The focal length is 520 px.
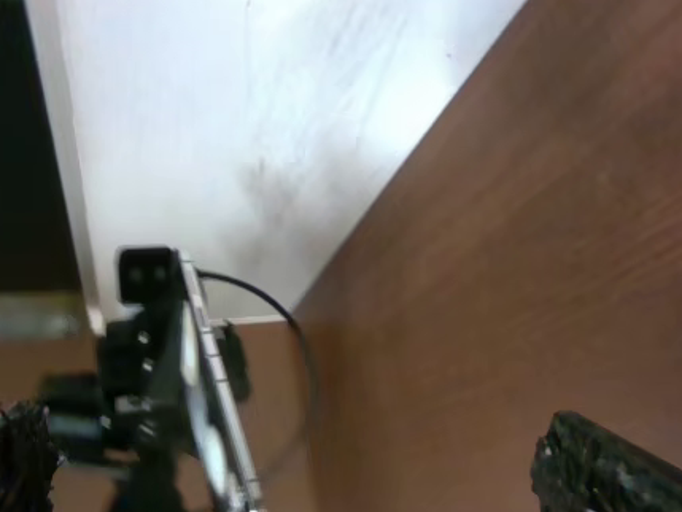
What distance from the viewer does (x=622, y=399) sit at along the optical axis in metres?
0.364

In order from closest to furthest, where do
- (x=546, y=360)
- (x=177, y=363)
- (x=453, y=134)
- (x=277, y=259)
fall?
(x=177, y=363) < (x=546, y=360) < (x=453, y=134) < (x=277, y=259)

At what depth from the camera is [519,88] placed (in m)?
0.446

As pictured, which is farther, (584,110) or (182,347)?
(584,110)

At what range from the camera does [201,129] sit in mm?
503

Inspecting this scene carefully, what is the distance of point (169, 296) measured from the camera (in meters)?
0.317

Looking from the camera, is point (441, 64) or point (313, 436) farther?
point (313, 436)

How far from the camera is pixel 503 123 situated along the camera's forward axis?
0.464 m

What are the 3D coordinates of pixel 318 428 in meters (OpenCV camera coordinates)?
(-0.041, 0.303, 0.913)

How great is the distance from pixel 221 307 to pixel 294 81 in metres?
0.588

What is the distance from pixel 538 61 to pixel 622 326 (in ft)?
0.710

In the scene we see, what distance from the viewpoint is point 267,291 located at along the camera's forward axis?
3.063ft

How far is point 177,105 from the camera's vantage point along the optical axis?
46.7cm

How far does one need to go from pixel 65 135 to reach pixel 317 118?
0.246 m

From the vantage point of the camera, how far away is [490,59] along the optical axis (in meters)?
0.477

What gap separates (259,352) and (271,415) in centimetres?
12.7

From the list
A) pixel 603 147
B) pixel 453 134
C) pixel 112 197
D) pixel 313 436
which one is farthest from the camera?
pixel 313 436

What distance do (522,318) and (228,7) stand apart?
0.346 meters

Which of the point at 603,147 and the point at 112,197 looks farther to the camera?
the point at 112,197

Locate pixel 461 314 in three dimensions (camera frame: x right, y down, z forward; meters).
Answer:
(0.119, 0.057, 0.527)

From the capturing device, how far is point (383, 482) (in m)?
0.684

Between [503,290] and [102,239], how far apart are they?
0.499 m

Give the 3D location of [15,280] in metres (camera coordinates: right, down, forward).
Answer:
(-0.691, 0.053, 1.039)
